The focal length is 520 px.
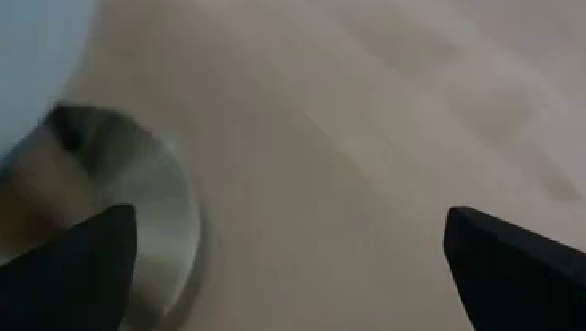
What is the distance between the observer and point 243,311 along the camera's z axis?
163 mm

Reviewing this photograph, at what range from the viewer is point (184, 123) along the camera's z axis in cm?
19.5

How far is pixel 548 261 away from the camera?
0.082m

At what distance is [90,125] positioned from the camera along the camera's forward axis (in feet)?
0.629

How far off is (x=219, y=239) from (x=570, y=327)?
0.379 feet

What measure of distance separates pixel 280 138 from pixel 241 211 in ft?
0.106

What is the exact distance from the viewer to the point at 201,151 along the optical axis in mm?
190

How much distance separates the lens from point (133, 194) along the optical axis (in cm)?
18.0

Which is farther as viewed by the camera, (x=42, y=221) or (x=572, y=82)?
(x=572, y=82)

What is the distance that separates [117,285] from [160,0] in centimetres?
17.0

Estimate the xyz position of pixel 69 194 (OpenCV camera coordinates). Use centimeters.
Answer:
(-7.9, 1.0, 17.7)

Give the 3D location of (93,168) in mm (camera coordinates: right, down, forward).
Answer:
(-73, 1, 184)

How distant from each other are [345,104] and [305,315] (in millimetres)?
81

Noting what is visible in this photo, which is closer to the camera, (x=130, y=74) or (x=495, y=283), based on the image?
(x=495, y=283)

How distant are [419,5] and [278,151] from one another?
0.096 meters

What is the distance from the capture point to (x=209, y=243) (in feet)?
0.567

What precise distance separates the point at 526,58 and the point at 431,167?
6.8 cm

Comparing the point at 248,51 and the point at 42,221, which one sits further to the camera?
the point at 248,51

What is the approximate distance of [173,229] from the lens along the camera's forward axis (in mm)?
174

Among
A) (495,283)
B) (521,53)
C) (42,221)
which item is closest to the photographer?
(495,283)

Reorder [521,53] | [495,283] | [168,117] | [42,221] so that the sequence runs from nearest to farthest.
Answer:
[495,283], [42,221], [168,117], [521,53]

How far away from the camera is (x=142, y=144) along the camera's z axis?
0.620 feet

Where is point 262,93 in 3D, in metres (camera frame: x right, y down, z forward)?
(-0.012, -0.028, 0.203)
